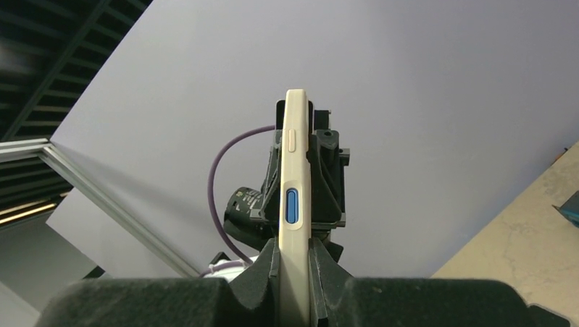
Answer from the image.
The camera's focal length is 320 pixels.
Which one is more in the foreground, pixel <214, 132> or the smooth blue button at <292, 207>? smooth blue button at <292, 207>
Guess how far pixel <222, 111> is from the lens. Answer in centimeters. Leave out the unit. 75.3
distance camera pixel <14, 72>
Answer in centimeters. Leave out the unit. 208.8
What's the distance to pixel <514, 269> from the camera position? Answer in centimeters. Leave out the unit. 55.1
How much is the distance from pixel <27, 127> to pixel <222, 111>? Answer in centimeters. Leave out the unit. 249.6
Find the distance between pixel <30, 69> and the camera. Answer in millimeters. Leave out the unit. 2166
